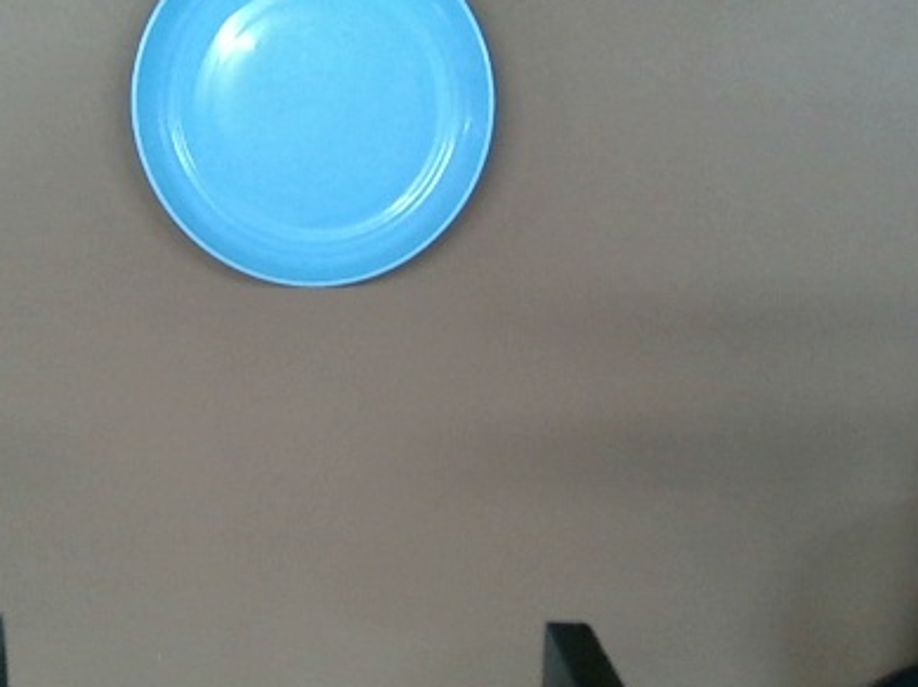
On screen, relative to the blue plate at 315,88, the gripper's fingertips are lower.
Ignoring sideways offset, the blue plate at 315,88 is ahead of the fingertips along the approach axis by 368 millimeters.
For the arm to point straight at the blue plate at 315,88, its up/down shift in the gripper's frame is 143 millimeters up.
